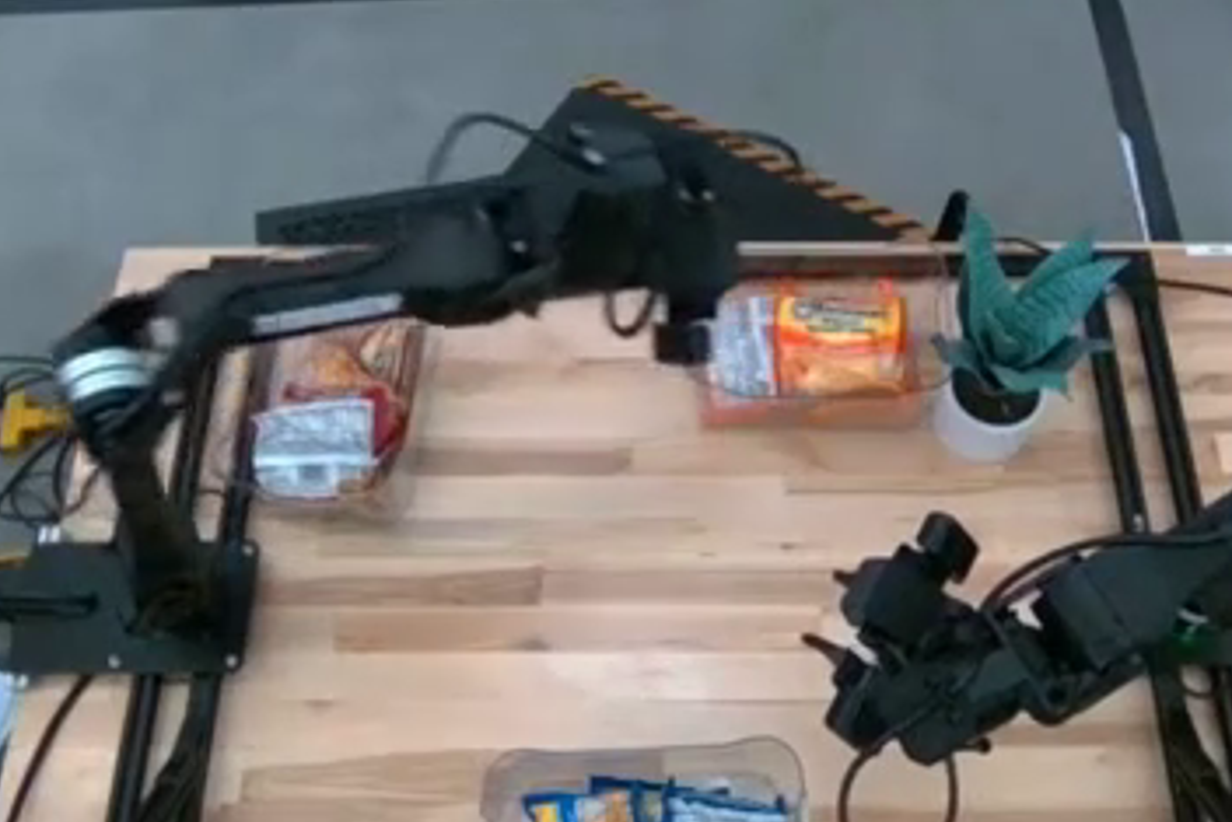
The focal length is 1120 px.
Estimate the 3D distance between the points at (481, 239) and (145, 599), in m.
0.43
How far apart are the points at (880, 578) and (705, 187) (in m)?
0.33
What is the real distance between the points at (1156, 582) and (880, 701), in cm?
21.2
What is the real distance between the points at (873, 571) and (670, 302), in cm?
26.8
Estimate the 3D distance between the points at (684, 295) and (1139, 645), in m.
0.41
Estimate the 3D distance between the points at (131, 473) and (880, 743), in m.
0.56
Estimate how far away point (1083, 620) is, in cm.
67.6
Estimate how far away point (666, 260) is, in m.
0.82
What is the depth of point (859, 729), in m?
0.78
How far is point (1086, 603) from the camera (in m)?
0.68
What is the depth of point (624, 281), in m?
0.83
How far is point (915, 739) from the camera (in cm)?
69.4
